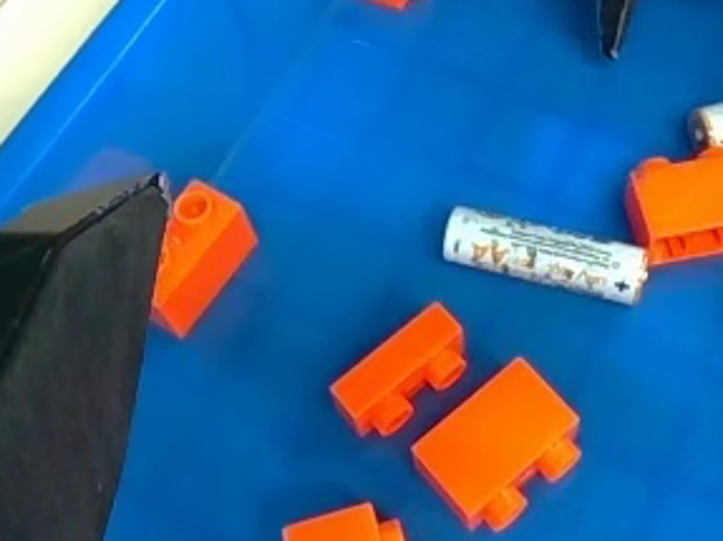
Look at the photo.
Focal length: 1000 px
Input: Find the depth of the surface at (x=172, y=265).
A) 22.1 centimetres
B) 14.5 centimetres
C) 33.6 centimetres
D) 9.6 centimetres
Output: A
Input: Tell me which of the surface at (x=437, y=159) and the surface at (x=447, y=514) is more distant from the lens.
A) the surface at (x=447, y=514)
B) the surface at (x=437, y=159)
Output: B
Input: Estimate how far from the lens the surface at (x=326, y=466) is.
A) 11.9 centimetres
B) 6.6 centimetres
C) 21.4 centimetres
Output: C
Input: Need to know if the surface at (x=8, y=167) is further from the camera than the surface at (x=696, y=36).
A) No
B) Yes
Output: A
